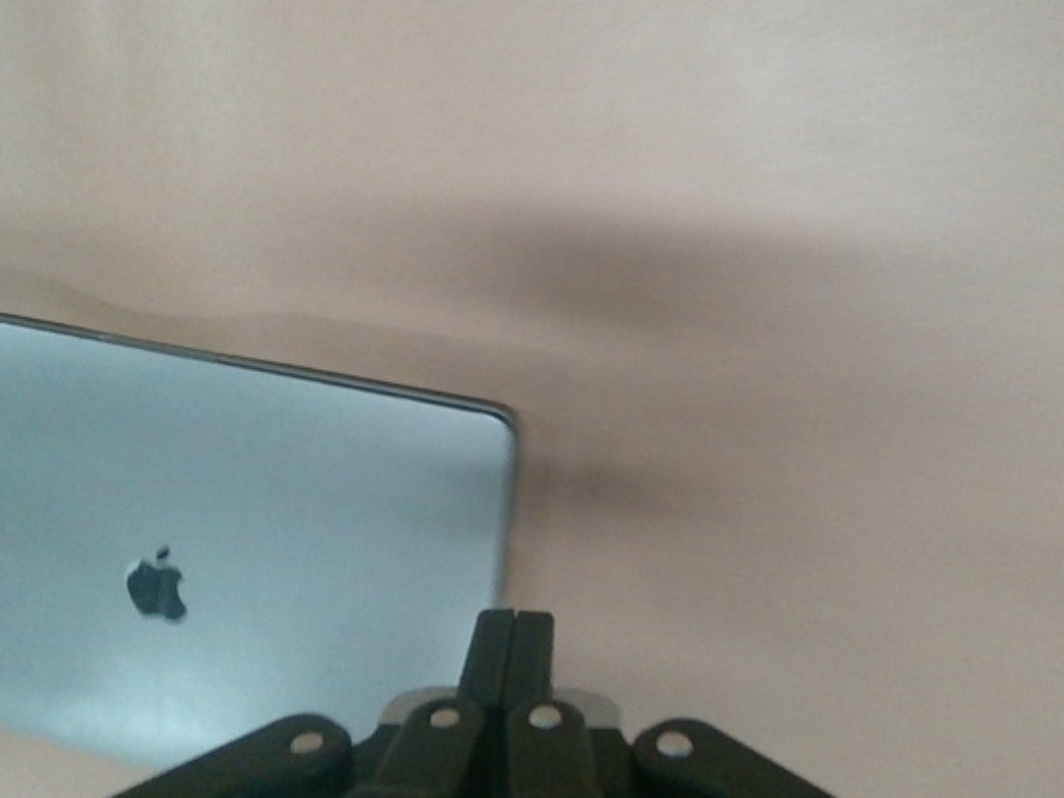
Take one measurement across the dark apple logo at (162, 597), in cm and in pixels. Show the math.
Physical size ≈ 2.9 cm
Endpoints: (144, 561), (173, 619)
Size in pixels = √((173 - 144)² + (619 - 561)²) = 65 px
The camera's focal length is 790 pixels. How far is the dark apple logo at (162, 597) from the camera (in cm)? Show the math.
Distance = focal length × physical size / size in pixels = 790 × 2.9 / 65 = 35.2 cm
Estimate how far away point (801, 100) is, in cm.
26.0
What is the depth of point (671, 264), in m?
0.28
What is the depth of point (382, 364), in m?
0.31
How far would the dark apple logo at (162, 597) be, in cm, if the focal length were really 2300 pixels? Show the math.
Distance = focal length × physical size / size in pixels = 2300 × 2.9 / 65 = 102.6 cm
